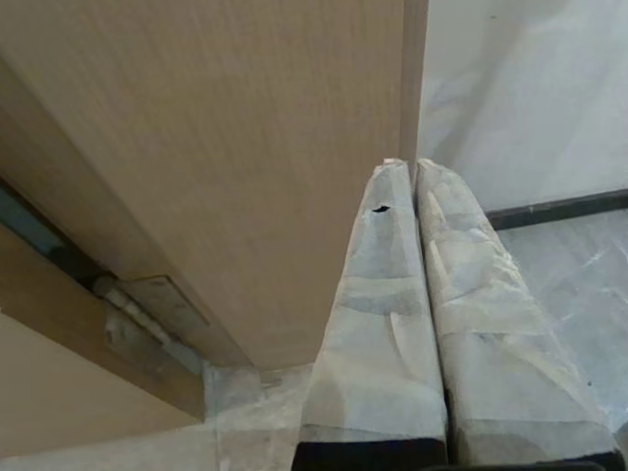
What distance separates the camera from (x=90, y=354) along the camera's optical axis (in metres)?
0.477

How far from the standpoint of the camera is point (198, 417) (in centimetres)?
76.1

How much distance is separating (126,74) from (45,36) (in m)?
0.037

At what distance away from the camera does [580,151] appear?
727 millimetres

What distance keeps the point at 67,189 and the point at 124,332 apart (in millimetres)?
202

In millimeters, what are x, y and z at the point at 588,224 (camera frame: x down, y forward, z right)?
(-16, 867, 407)

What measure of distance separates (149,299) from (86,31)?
1.128 ft

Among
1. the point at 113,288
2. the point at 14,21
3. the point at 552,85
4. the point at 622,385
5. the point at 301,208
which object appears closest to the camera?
the point at 14,21

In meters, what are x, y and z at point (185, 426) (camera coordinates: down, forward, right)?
(0.238, 0.778, -0.157)

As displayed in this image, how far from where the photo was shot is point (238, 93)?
0.303m

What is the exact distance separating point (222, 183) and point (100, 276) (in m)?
0.186

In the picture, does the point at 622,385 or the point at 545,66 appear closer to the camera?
the point at 545,66

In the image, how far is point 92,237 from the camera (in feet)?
1.469

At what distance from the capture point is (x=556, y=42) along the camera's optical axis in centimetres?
53.5

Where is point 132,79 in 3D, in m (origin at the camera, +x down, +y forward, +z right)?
(-0.073, 0.286, -0.084)

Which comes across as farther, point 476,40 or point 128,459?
point 128,459

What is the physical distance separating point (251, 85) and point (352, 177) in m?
0.113

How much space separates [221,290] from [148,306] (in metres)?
0.087

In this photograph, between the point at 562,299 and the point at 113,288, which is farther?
the point at 562,299

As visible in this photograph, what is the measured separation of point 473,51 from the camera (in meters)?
0.533

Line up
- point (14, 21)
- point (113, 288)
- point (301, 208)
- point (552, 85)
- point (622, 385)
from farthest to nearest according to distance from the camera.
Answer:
point (622, 385)
point (552, 85)
point (113, 288)
point (301, 208)
point (14, 21)

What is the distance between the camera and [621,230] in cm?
85.8

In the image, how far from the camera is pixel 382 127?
1.124 feet
